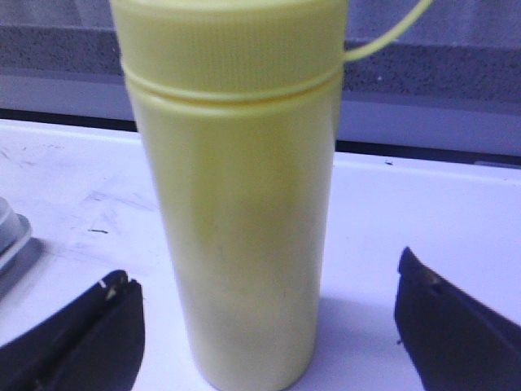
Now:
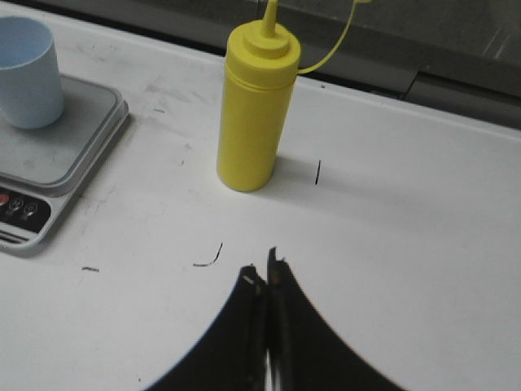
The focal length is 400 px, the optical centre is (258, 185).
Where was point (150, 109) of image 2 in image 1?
[82, 230]
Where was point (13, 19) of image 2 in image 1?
out of view
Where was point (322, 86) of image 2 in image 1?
[388, 163]
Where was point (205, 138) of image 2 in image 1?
[175, 274]
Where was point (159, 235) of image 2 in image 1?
out of view
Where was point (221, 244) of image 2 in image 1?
out of view
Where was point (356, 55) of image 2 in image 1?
[442, 101]
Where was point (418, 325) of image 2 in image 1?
out of view
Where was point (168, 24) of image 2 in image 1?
hidden
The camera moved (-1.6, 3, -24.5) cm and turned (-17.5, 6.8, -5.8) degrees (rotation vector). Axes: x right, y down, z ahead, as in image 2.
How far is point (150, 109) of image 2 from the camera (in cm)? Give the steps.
In image 1: (82, 230)
Lens distortion: small
Corrected for the turn = (82, 230) rotated by (17.5, -6.8, 5.8) degrees = (20, 83)
Shift in x = 20 - 150 = -130 px
Pixels from centre = 20 - 258 = -238 px
Depth = (focal length * move right - pixels from centre * move ahead) / shift = (400 * (-1.6) - (-238) * (-24.5)) / (-130) = (-640 - 5831) / (-130) = -6471 / (-130) = 49.8 cm
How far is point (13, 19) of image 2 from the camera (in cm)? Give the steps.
In image 1: out of view, so can't triangulate
Depth by eye ≈ 37.2 cm
